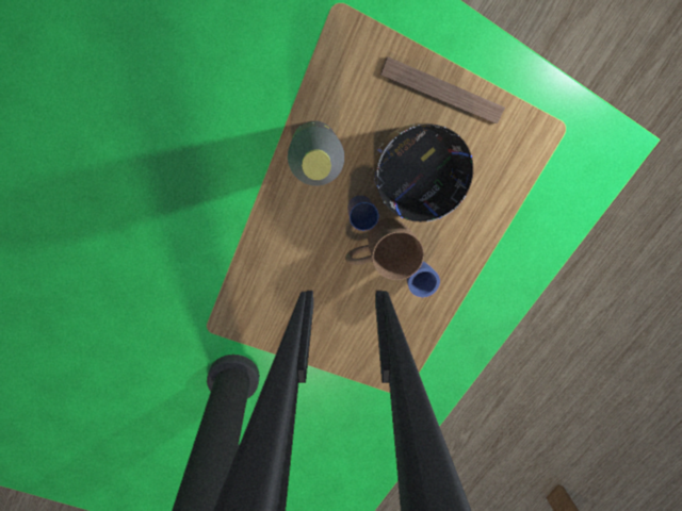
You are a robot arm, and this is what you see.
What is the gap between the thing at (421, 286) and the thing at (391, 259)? Approximately 0.5 cm.
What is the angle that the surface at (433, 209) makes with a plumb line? Approximately 4°.
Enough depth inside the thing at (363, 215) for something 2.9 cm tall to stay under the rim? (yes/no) Yes.
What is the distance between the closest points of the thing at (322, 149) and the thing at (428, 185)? Approximately 5.1 cm.
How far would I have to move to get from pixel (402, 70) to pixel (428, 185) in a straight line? Approximately 16.9 cm.
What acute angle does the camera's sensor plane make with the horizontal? Approximately 22°.
